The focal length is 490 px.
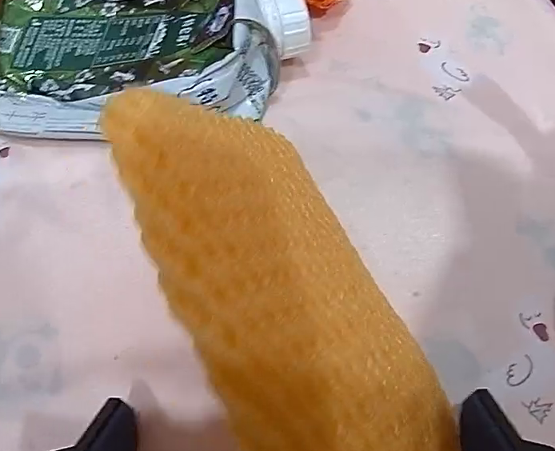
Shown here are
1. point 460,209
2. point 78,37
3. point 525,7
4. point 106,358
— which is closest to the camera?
point 106,358

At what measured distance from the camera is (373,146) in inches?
6.51

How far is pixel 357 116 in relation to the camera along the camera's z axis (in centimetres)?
17.3

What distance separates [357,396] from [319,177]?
0.08 meters

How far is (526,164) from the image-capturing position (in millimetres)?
164

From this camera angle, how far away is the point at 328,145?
0.17 metres

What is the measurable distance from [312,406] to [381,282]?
5.3 cm

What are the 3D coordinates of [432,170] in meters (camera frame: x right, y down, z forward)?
(0.052, -0.019, 0.161)

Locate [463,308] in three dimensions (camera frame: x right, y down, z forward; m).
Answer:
(0.054, 0.023, 0.134)

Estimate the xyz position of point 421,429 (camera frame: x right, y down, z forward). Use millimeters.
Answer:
(33, 46, 102)

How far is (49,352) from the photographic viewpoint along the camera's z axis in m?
0.12

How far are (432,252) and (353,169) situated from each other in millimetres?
38

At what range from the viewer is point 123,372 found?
0.12m

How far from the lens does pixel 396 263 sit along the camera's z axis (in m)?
0.14

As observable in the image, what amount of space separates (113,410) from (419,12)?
20.9 centimetres

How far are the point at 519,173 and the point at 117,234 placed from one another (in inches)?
5.43

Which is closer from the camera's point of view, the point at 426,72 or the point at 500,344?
the point at 500,344

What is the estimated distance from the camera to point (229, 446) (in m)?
0.11

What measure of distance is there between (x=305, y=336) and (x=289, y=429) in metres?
0.02

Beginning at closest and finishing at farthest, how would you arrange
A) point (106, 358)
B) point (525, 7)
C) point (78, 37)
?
1. point (106, 358)
2. point (78, 37)
3. point (525, 7)

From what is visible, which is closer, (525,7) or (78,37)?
(78,37)

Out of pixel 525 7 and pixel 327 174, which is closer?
pixel 327 174

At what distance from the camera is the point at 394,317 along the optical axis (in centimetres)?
12.6
